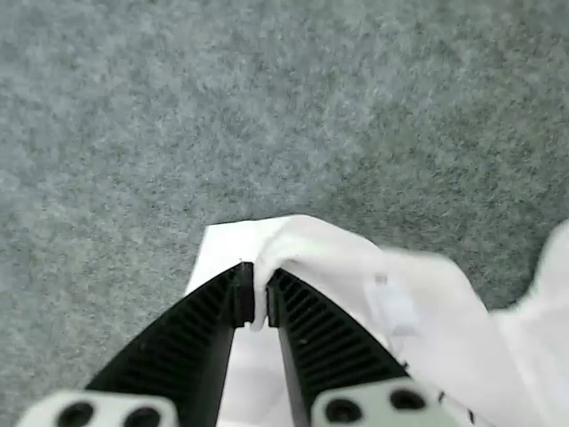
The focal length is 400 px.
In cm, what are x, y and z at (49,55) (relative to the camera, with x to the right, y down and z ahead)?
(-9.3, -6.3, 16.7)

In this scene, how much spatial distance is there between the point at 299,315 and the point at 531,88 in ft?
0.471

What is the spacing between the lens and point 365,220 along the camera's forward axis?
0.182 meters

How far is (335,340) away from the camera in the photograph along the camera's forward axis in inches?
3.68

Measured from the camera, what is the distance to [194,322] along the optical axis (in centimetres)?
10.1

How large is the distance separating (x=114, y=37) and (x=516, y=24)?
16.5 centimetres

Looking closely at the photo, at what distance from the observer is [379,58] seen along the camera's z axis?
0.167 meters

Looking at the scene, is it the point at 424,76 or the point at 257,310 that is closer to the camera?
the point at 257,310

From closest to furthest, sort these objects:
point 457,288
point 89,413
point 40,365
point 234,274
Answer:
point 89,413
point 234,274
point 457,288
point 40,365

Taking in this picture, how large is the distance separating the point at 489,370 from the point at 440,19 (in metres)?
0.148

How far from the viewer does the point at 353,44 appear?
0.166 m

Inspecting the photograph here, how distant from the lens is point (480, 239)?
18.4cm

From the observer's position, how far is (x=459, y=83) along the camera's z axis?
169 millimetres

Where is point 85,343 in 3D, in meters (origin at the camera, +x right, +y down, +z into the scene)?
(-0.091, 0.065, 0.196)

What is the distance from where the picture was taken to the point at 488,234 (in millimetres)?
183

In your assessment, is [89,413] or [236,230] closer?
[89,413]

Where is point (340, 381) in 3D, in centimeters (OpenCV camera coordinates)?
(1.3, 3.4, 8.0)

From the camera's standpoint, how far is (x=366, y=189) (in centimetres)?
17.9

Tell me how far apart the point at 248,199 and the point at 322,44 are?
0.236 ft

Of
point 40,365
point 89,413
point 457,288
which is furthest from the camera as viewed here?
point 40,365

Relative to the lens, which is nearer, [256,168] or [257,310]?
[257,310]

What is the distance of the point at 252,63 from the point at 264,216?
2.58 inches

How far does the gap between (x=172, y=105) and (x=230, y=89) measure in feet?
0.085
